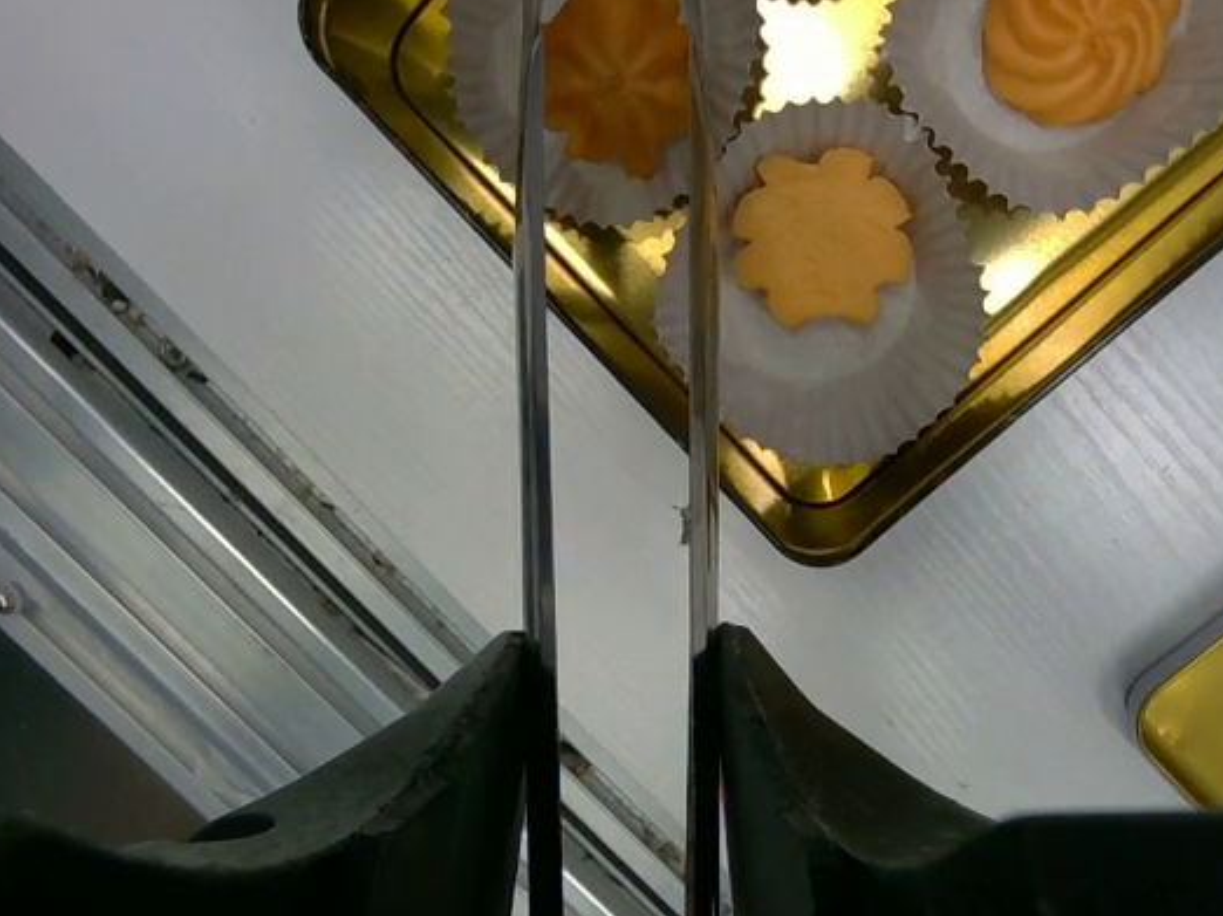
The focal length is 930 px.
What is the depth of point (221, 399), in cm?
28.6
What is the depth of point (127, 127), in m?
0.259
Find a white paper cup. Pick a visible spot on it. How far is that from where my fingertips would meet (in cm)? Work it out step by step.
Where the fingertips would meet: pixel (625, 649), depth ≈ 14.9 cm
White paper cup: pixel (832, 392), depth ≈ 23.1 cm
Forward = object depth − fingertip depth = 23.1 − 14.9 = 8.2 cm
Right of the fingertips ≈ 4.9 cm
Down from the fingertips ≈ -5.3 cm
Straight-line distance = √(forward² + right² + down²) = √(8.2² + 4.9² + (-5.3)²) = 10.9 cm
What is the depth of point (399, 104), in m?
0.207
